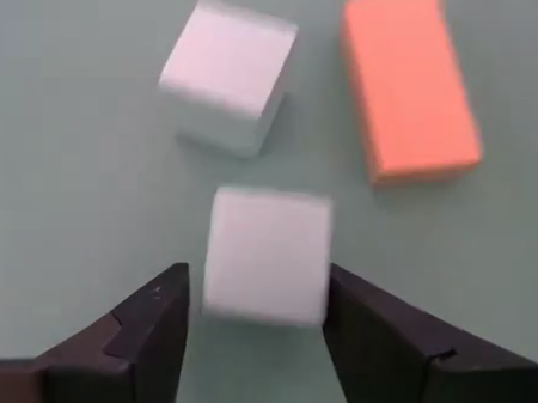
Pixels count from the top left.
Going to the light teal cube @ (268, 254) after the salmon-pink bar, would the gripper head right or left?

left

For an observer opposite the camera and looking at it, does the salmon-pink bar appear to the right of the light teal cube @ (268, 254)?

no

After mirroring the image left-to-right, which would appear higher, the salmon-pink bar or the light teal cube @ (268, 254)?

the salmon-pink bar

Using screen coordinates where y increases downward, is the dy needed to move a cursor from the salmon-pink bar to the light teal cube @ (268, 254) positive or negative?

positive

